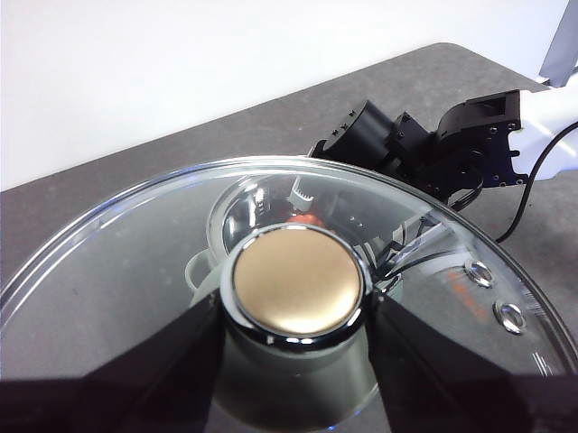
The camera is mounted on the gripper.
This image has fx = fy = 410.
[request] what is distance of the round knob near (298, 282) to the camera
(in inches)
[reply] It's 4.4 inches away.
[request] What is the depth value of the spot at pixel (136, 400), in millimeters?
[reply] The spot at pixel (136, 400) sits about 71 millimeters away.
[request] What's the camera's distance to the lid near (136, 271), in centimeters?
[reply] I'd estimate 19.0 centimeters.
